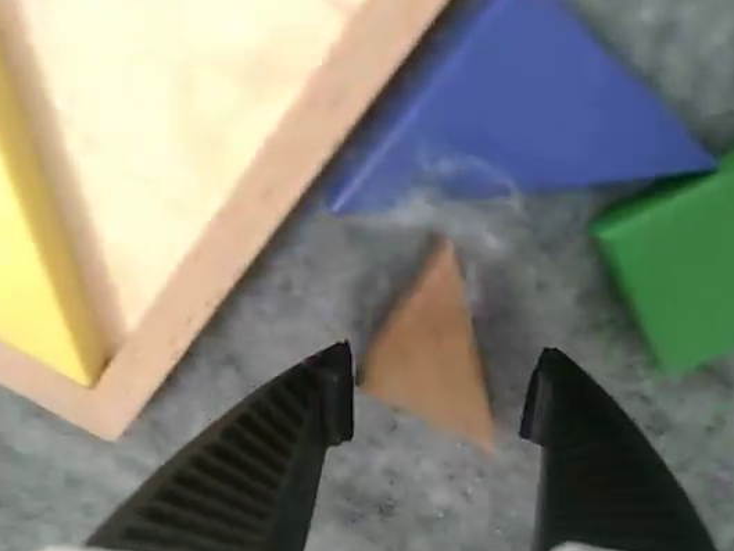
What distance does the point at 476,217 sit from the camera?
11.5cm

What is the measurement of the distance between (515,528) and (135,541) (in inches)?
3.63

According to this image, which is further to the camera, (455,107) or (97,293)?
(97,293)

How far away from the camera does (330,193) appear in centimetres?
10.9

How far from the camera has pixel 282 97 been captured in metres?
0.106

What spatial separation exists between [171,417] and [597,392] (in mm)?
85

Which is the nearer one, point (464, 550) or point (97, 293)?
point (97, 293)

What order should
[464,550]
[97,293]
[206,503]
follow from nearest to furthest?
[206,503]
[97,293]
[464,550]

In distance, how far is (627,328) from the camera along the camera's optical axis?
0.124 meters

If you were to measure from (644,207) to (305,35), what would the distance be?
6.3 centimetres

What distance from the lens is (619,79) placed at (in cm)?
9.6

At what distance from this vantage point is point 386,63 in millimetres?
97

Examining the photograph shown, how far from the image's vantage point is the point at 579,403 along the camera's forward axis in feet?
0.349

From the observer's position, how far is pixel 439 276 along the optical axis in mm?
116

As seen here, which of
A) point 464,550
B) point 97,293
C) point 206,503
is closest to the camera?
point 206,503

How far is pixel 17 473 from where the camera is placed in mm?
140

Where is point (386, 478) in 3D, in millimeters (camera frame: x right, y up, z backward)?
(4, -45, -139)

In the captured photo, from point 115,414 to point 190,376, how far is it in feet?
0.049

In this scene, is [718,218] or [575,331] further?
[575,331]

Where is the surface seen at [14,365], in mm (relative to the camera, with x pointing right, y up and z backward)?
(-64, -16, -118)

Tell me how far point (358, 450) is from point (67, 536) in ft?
0.228

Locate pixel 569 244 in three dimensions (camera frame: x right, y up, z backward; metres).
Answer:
(0.038, 0.006, -0.117)

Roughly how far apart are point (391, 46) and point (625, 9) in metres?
0.039
